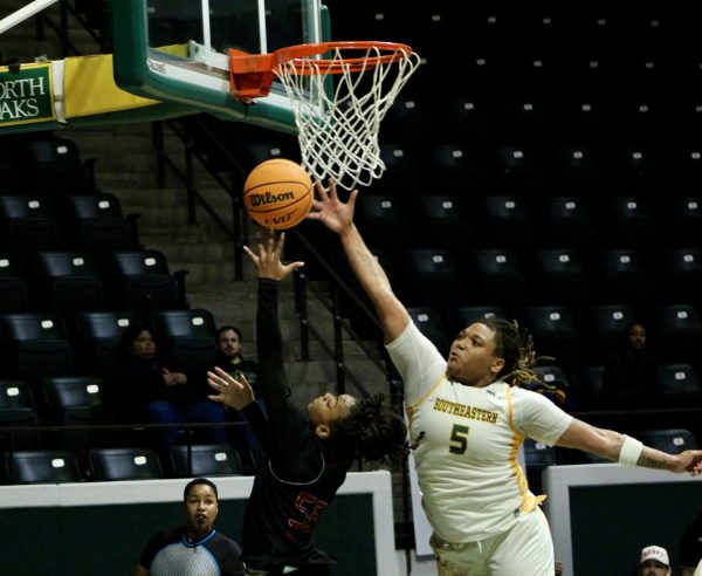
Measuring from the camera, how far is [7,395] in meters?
18.0

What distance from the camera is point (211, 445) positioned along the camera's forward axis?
1825cm

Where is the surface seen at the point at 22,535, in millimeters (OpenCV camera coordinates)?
(-2210, 1666, 16966)

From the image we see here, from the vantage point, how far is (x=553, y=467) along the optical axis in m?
18.5

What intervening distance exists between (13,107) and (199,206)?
10.6 metres

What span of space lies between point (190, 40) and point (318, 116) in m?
1.08

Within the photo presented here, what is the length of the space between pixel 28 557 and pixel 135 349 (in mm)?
1980

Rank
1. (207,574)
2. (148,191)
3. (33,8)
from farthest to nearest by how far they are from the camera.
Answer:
(148,191) > (207,574) > (33,8)

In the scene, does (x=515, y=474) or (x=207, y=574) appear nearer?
(x=515, y=474)

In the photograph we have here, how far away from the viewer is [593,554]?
61.9ft

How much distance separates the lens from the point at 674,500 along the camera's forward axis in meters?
19.1

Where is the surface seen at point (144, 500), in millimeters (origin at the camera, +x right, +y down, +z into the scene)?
(-1409, 1449, 17193)

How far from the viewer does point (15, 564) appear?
17.0 metres

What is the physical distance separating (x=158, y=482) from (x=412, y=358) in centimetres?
680

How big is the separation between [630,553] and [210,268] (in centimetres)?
533

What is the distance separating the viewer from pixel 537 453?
19.8 metres

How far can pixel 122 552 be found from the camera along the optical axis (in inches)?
682

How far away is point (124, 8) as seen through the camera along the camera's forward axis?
12.0 m

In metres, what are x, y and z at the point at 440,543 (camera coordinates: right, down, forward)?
(0.38, 1.09, 10.78)

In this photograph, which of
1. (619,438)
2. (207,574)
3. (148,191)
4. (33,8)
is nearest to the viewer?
(619,438)

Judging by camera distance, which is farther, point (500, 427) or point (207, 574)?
point (207, 574)

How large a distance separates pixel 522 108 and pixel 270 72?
530 inches

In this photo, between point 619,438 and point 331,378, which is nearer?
point 619,438
